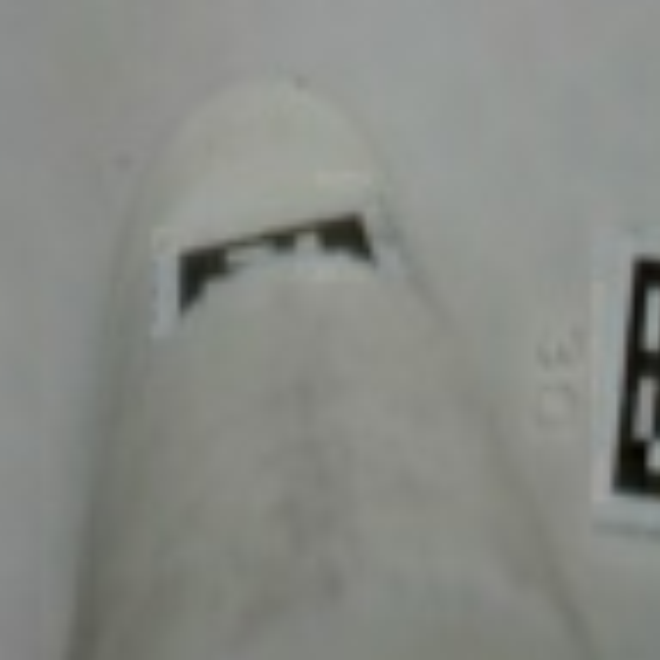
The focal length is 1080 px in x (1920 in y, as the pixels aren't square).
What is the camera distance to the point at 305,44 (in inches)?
5.90

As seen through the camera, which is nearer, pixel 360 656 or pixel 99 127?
pixel 360 656

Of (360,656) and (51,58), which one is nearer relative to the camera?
(360,656)

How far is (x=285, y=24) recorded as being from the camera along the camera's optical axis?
14.9 cm

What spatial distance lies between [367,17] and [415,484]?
8.1cm

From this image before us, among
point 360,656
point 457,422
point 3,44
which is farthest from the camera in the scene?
point 3,44

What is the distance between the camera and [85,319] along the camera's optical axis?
0.499 feet

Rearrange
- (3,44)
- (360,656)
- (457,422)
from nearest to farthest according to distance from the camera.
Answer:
(360,656) → (457,422) → (3,44)

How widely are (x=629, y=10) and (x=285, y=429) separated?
9.2 cm

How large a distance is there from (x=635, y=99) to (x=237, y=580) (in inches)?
4.15

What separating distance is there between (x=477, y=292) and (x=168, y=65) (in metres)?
0.049

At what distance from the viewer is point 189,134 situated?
14.9cm

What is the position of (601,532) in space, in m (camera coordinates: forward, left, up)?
(0.169, -0.041, -0.017)

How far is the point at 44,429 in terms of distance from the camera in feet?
0.505

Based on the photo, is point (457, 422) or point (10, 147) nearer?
point (457, 422)

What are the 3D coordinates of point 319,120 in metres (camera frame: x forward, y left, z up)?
(0.150, 0.001, 0.016)

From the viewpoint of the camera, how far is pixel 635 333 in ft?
0.537

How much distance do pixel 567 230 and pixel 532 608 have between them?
0.315ft

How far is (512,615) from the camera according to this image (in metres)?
0.066

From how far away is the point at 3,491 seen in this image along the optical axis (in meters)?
0.155

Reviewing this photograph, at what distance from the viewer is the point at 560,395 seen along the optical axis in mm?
164

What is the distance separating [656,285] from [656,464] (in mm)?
16

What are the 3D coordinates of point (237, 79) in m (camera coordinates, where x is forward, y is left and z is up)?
(0.149, 0.013, 0.020)
